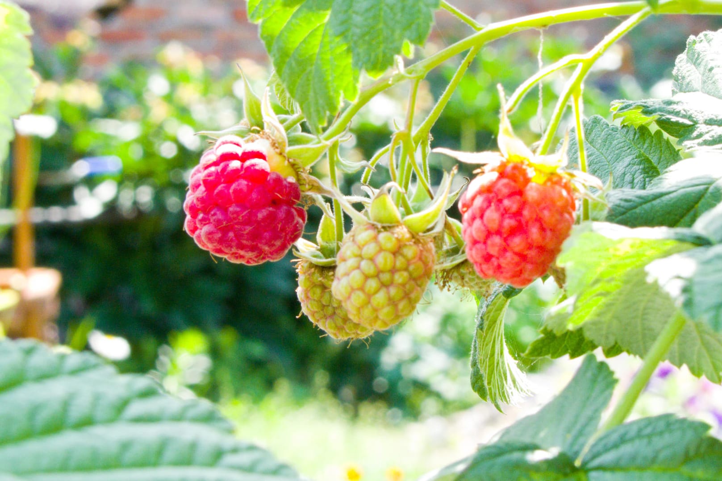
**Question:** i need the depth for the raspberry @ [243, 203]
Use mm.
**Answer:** 191 mm

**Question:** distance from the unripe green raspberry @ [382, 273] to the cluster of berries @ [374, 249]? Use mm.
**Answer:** 5 mm

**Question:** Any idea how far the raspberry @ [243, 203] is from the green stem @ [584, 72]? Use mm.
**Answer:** 61 mm

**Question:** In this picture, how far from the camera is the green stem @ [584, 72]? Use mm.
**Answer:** 180 mm

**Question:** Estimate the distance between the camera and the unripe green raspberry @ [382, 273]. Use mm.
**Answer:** 178 mm

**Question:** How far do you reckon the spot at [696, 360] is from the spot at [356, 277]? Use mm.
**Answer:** 57 mm

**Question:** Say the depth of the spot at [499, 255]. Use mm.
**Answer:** 170 mm

